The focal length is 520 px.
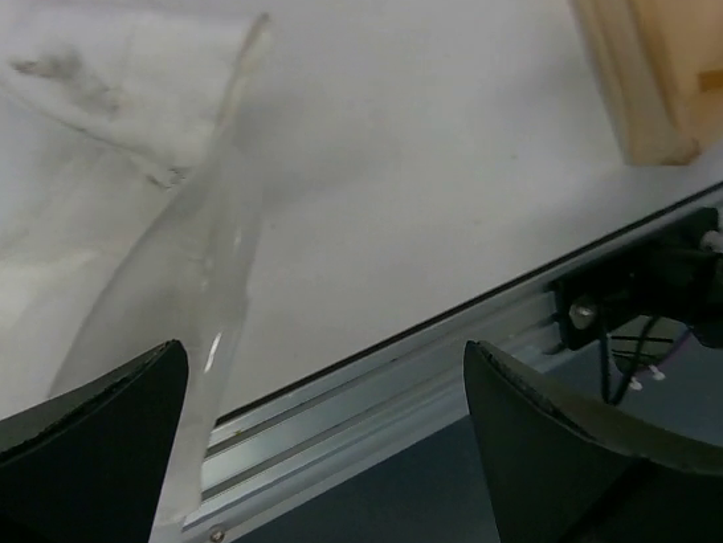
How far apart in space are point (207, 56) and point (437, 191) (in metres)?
0.233

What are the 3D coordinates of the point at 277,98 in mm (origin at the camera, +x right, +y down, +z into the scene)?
(-51, -105, 320)

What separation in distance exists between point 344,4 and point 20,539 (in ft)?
1.082

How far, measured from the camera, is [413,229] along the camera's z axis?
37.6 cm

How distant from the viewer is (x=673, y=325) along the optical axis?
1.680ft

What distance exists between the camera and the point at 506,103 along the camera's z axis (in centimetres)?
38.9

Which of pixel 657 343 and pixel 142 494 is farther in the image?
pixel 657 343

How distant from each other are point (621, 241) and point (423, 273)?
0.198 m

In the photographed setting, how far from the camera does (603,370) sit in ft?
1.538

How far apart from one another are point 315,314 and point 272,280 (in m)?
0.040

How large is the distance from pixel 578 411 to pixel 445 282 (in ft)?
1.001

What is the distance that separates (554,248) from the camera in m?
0.434

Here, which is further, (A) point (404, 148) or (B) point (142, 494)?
(A) point (404, 148)

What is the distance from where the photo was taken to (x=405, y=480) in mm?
416

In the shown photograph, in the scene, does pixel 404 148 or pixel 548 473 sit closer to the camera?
pixel 548 473

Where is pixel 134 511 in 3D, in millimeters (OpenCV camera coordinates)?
(-50, 52, 109)

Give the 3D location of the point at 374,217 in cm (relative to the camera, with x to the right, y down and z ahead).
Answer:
(0.8, -3.7, 36.1)

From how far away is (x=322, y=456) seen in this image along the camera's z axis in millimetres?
379

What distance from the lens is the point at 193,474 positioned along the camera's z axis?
0.772 ft

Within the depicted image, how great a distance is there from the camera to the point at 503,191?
0.402m

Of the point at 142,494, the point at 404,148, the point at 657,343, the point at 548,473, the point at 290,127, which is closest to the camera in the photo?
the point at 548,473

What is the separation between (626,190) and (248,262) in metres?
0.333

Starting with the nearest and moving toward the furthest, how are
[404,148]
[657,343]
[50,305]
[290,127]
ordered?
[50,305], [290,127], [404,148], [657,343]
